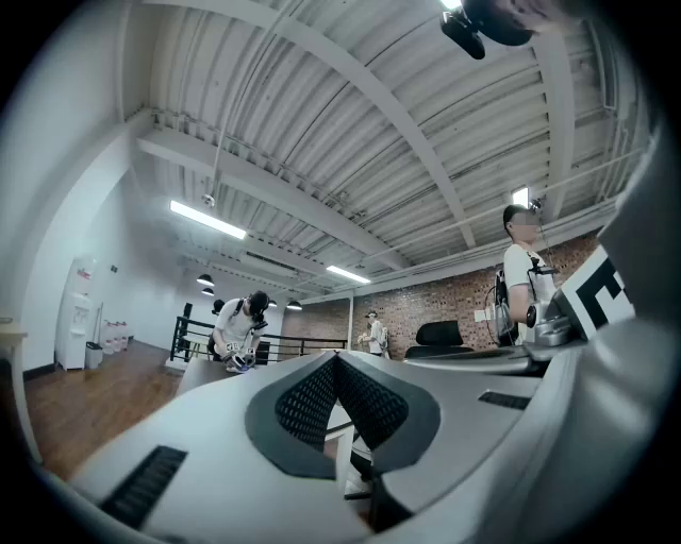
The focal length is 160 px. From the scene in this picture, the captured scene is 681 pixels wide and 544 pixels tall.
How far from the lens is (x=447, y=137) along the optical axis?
4.031 ft

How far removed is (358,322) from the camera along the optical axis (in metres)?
4.752

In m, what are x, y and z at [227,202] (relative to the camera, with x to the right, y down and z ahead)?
(-1.914, -1.129, 2.390)

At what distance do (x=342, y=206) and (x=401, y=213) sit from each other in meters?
0.986

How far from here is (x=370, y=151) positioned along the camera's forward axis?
5.152ft

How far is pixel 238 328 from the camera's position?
140.7 centimetres

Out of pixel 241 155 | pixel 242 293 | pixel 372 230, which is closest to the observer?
pixel 241 155

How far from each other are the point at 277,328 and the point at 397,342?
14.950 ft

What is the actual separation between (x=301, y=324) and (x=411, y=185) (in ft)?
21.606

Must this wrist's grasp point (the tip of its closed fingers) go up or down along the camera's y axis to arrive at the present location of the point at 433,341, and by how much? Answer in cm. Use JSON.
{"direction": "down", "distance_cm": 47.2}

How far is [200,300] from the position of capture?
4849 mm

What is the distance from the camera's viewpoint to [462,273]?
2.957 meters

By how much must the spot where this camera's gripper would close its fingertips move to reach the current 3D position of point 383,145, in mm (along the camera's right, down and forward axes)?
(512, -1393, 1367)

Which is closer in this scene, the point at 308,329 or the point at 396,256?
the point at 396,256

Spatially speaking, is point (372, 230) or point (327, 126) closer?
point (327, 126)

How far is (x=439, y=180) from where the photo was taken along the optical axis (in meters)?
1.478

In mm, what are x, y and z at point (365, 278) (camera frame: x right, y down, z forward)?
(678, 289, 3675)

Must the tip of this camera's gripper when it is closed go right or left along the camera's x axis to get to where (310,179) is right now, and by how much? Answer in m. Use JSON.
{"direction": "left", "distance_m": 0.362}

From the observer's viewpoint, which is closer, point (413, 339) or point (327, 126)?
point (327, 126)

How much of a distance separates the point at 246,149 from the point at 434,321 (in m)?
4.527

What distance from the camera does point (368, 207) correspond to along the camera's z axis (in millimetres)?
2431

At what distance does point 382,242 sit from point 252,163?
8.859 feet

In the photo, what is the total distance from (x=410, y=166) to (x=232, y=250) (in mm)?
4589

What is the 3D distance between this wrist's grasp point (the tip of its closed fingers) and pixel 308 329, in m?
6.905

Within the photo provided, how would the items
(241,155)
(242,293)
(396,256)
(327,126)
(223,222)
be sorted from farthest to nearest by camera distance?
(242,293) → (396,256) → (223,222) → (241,155) → (327,126)

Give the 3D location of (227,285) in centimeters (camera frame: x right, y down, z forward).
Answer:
(-423.9, 73.5, 551.8)

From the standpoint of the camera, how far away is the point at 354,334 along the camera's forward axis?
469.1 cm
